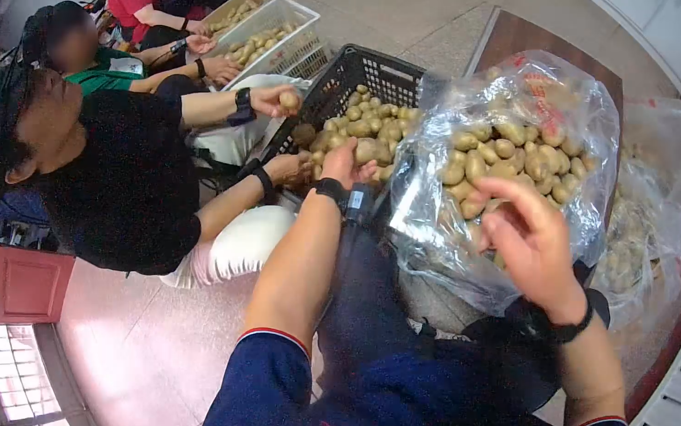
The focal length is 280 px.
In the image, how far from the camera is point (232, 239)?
1.727 feet

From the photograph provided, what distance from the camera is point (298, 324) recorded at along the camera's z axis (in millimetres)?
323

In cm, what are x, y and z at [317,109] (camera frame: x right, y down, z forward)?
(-7.5, -31.9, 83.3)

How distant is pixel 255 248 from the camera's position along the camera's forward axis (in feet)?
1.655

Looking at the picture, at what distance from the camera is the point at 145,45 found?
1.012 meters

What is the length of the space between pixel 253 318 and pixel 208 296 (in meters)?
0.830

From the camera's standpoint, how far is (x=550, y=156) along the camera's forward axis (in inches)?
19.65

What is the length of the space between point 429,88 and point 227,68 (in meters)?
0.679

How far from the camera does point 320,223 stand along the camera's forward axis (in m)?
0.409

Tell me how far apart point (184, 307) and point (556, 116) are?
4.647 ft

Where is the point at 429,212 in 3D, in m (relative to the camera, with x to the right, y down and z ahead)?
(0.180, -0.002, 0.555)

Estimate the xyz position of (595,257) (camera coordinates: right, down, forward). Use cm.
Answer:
(55.9, 8.9, 42.6)

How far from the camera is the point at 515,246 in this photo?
0.206 meters

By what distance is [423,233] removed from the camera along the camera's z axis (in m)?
0.541

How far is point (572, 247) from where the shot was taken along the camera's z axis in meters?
0.431
